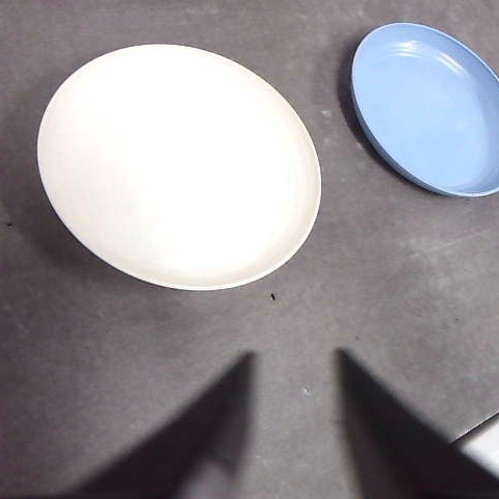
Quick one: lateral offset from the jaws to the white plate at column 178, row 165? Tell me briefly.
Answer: Looks like 92 millimeters to the left.
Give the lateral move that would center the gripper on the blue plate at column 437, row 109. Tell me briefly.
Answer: Probably 145 millimeters to the right.
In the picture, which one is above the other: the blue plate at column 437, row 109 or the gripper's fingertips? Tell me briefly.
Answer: In the picture, the blue plate at column 437, row 109 is above the gripper's fingertips.
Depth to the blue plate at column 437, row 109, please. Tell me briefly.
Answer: Estimated at 495 millimeters.
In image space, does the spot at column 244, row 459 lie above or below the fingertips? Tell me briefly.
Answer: The spot at column 244, row 459 appears below the fingertips in the picture.
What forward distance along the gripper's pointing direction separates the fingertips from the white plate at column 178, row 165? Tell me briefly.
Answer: 257 millimeters in the pointing direction.
